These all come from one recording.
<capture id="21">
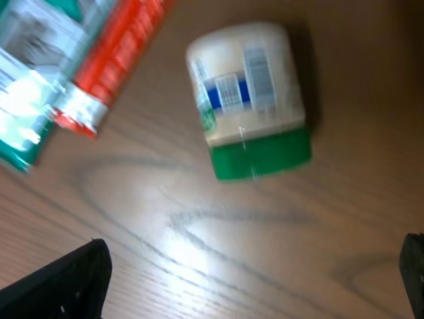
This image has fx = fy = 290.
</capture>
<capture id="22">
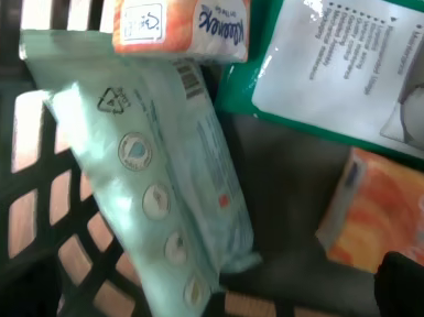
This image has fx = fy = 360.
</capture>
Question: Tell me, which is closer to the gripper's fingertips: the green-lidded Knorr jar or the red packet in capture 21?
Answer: the green-lidded Knorr jar

